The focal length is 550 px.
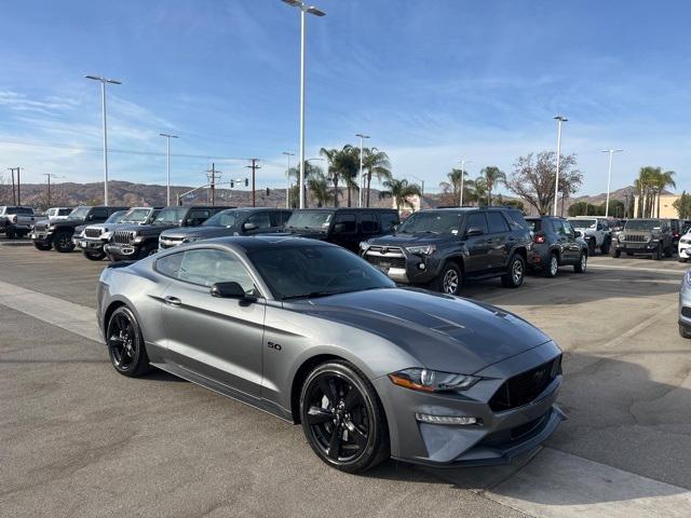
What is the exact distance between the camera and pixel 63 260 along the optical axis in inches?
730

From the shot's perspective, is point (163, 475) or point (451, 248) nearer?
point (163, 475)

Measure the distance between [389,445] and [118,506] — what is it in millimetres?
1607

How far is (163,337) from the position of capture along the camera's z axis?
4938 mm

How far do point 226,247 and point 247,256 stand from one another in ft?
0.98

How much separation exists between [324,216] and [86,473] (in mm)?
10571

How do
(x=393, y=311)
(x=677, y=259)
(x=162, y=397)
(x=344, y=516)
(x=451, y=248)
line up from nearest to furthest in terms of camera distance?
1. (x=344, y=516)
2. (x=393, y=311)
3. (x=162, y=397)
4. (x=451, y=248)
5. (x=677, y=259)

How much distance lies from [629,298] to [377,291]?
28.4ft

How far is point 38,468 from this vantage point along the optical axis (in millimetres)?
3582

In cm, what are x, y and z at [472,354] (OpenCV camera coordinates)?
(78, 59, 337)

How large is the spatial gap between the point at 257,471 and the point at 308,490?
0.43m

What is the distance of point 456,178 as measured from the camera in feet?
208

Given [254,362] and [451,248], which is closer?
[254,362]

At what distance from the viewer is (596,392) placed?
17.0ft

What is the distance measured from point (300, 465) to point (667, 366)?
458 cm

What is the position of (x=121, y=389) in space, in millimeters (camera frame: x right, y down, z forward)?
(-2119, 1230, 5164)

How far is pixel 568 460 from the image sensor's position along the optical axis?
148 inches

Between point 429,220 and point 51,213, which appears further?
point 51,213

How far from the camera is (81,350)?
6.55 meters

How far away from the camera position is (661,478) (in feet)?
11.5

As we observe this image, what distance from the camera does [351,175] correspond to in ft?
174

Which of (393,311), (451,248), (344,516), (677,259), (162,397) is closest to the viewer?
(344,516)

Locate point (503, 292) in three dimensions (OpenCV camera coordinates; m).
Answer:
(3.44, 0.74, 11.89)
